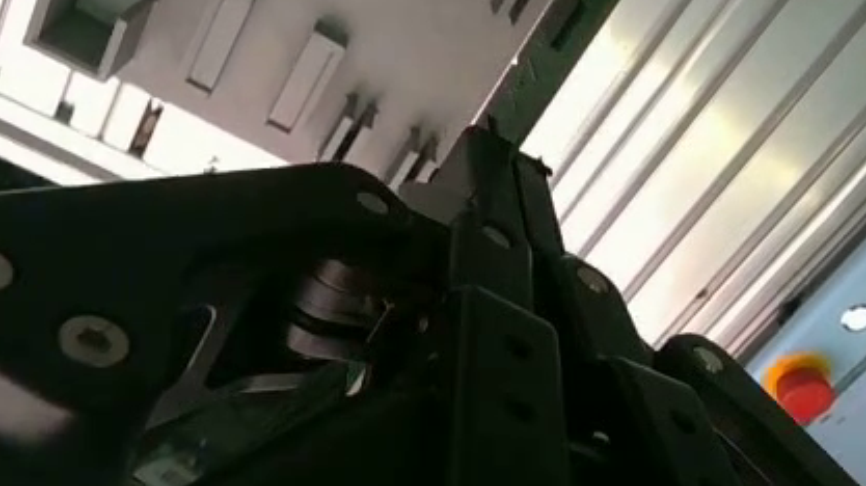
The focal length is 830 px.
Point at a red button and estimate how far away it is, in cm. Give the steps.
Pixel: (806, 395)
Opposite edges: (785, 373), (825, 412)
Size in pixels = √((825 − 785)² + (412 − 373)²) = 56 px
True size ≈ 3.0 cm
Depth = focal length × true size ÷ size in pixels = 830 × 3.0 ÷ 56 = 44.5 cm
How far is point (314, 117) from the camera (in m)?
0.415
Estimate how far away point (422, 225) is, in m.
0.124
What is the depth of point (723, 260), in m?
0.467
